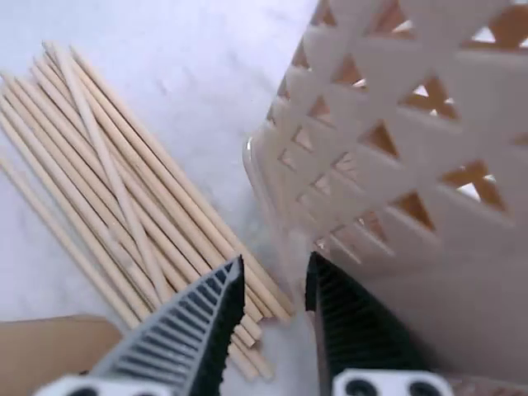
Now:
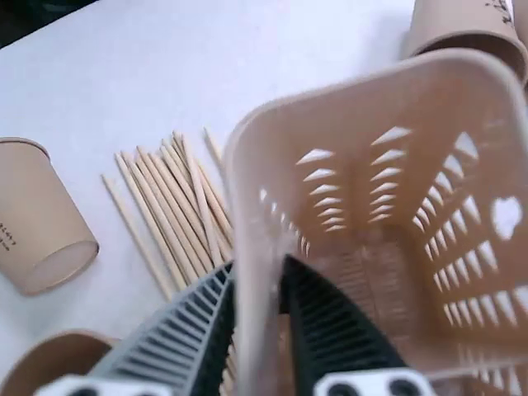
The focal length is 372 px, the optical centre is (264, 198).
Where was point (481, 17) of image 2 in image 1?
out of view
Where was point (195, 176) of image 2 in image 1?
[77, 96]
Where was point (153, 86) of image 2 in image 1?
out of view
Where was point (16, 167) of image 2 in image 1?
out of view
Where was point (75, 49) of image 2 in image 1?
out of view
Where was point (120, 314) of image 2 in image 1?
[21, 287]
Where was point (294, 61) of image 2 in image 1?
out of view
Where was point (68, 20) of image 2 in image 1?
out of view
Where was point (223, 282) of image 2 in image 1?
on the gripper
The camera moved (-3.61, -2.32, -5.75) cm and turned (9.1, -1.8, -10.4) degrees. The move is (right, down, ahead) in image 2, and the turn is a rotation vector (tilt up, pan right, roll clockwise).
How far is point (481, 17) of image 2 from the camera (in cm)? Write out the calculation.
In image 1: out of view, so can't triangulate
Depth: about 20.1 cm
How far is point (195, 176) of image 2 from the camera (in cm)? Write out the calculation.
In image 1: (77, 96)
Lens distortion: small
With the camera's turn undone = (77, 96) rotated by (-9.1, 1.8, 10.4) degrees = (113, 129)
Shift in x = 113 - 195 = -82 px
Pixels from centre = 113 - 264 = -151 px
Depth = (focal length * move right - pixels from centre * move ahead) / shift = (372 * (-3.61) - (-151) * (-5.75)) / (-82) = (-1342.92 - 868.25) / (-82) = -2211.17 / (-82) = 27.0 cm
